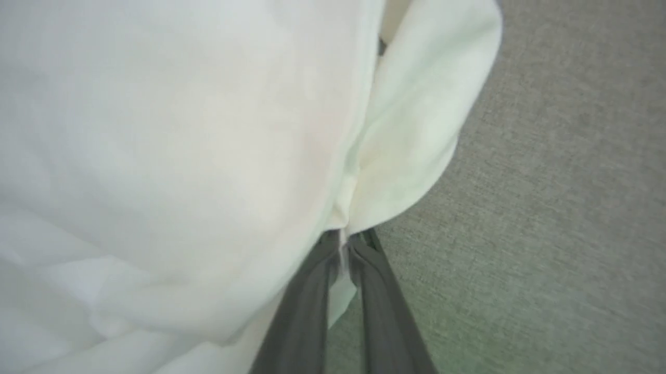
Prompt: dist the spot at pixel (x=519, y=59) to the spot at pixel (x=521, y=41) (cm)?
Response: 0.9 cm

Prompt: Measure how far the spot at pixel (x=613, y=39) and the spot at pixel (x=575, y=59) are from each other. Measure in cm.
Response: 2.2 cm

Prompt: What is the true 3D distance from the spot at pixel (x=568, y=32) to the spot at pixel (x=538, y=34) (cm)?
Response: 1.3 cm

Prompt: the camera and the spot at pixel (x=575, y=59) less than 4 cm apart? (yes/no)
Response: no

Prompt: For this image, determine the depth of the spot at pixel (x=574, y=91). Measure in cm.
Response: 9.7 cm

